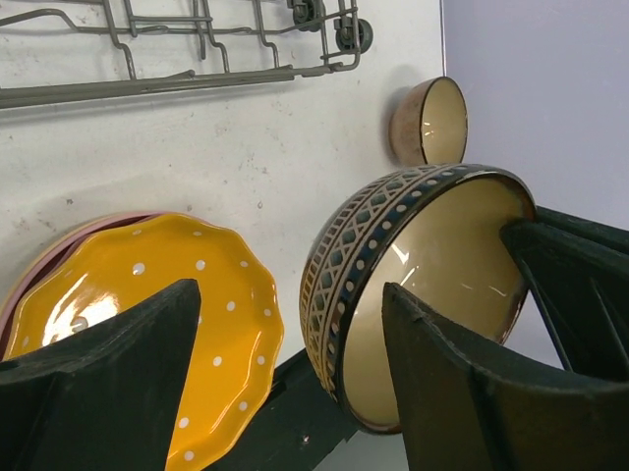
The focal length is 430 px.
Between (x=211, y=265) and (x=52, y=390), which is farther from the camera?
(x=211, y=265)

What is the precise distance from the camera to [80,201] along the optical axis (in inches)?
11.54

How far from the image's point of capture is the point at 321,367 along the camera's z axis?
0.14 meters

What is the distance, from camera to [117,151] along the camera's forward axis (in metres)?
0.31

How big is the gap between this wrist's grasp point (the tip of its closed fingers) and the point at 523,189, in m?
0.10

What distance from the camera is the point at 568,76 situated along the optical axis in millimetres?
620

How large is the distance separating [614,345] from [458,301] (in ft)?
0.20

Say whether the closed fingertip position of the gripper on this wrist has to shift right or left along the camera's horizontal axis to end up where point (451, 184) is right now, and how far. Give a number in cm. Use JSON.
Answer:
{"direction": "right", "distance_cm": 5.2}

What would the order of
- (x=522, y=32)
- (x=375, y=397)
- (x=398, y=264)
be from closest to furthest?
1. (x=375, y=397)
2. (x=398, y=264)
3. (x=522, y=32)

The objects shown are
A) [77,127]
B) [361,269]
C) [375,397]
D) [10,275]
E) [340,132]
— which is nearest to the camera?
[361,269]

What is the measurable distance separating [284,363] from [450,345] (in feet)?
1.32

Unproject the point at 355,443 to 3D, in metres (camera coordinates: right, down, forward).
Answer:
(0.056, 0.286, 0.580)

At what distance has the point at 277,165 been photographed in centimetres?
42.9

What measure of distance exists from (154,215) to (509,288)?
21.8 centimetres

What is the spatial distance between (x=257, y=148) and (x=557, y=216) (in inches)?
11.32

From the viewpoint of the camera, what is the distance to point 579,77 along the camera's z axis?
612 millimetres

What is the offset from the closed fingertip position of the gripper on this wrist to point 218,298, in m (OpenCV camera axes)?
(-0.065, 0.030, 0.175)

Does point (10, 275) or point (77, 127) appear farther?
point (77, 127)

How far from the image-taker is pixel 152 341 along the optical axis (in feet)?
0.34

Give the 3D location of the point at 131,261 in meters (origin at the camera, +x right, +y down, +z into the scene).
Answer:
(-0.120, 0.017, 0.275)

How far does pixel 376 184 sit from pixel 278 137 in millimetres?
290

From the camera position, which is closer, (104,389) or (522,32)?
(104,389)

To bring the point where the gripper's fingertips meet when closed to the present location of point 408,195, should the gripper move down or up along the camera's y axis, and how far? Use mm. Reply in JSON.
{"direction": "up", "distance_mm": 31}

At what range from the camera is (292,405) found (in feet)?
1.58

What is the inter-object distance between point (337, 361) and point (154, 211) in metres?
0.23

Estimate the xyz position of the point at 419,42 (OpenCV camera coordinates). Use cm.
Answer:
(14.7, -27.2, 60.3)

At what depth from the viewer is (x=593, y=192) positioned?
645 mm
